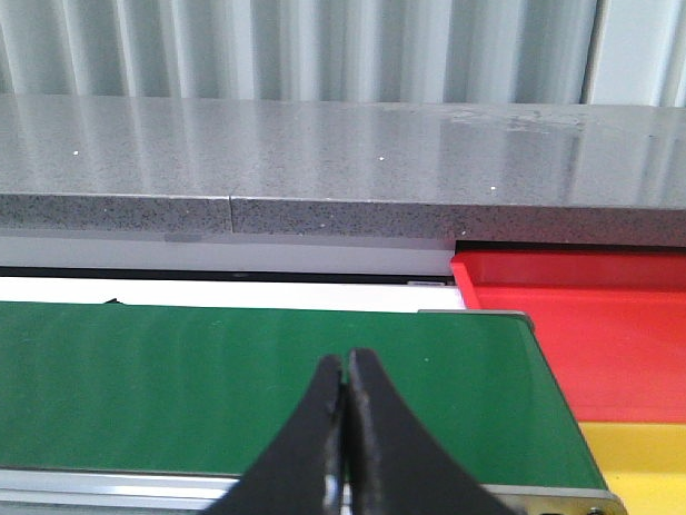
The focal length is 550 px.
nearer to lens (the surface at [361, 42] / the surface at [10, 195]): the surface at [10, 195]
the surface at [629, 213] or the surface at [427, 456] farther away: the surface at [629, 213]
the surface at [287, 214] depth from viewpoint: 533 mm
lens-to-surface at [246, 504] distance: 65 mm
